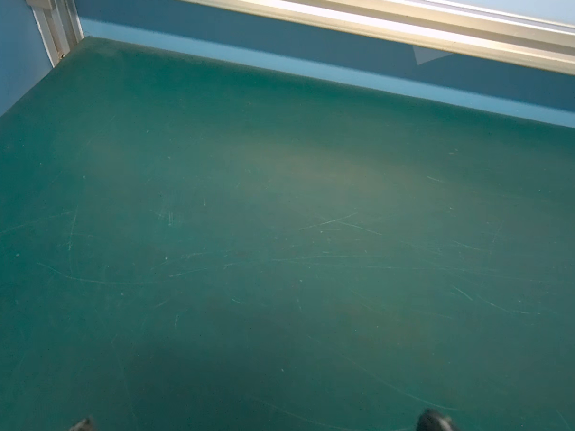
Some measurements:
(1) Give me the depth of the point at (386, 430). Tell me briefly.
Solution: Approximately 16.2 centimeters.
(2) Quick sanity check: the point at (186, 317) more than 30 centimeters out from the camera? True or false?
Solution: False
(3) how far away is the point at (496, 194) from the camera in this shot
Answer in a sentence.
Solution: The depth is 30.8 centimeters.
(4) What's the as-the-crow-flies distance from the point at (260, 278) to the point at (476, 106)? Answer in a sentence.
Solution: My estimate is 33.6 centimeters.
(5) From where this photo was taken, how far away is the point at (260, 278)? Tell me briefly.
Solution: 20.4 centimeters from the camera.
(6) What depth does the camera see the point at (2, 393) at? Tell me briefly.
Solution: Around 13.4 centimeters.
